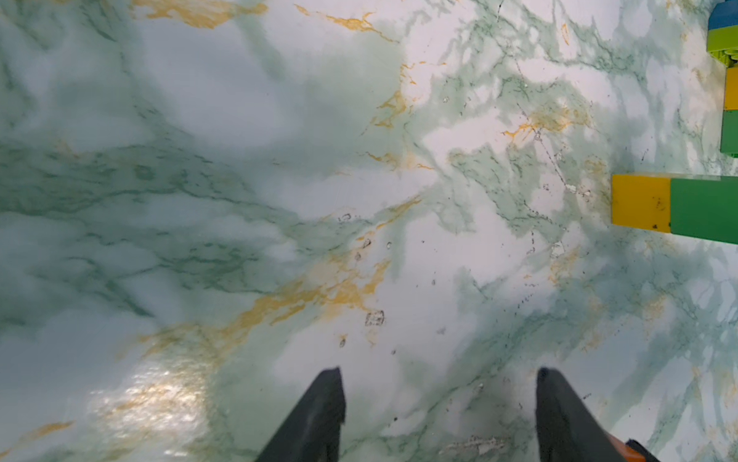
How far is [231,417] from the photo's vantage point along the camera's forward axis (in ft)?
0.54

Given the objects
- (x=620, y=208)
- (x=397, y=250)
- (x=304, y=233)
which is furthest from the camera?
(x=620, y=208)

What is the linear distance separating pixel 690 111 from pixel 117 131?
38.9 cm

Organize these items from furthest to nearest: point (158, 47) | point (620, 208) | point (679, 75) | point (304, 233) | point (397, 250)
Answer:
point (679, 75) → point (620, 208) → point (397, 250) → point (304, 233) → point (158, 47)

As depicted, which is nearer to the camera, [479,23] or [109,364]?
[109,364]

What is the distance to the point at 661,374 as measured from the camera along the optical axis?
1.041ft

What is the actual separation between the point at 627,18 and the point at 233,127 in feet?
0.87

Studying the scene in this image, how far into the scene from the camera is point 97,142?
13.2 centimetres

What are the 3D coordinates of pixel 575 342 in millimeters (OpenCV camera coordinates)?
(131, 64, 257)

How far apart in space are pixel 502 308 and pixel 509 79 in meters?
0.11

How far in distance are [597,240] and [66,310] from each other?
0.26 m

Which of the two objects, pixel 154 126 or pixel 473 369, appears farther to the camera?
pixel 473 369

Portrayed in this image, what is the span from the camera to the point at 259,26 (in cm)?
14.5

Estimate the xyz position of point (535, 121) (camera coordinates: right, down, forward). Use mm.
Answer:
(94, -57, 216)

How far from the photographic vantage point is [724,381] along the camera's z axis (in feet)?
1.26

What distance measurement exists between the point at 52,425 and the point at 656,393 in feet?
1.20

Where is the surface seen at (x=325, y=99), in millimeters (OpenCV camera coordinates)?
(-16, -49, 160)

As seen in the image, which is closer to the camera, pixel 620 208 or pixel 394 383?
pixel 394 383

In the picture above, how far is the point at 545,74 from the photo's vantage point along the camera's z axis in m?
0.21

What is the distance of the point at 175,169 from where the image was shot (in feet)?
0.47

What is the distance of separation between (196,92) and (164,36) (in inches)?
0.70

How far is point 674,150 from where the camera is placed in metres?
0.29

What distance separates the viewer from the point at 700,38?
0.979ft
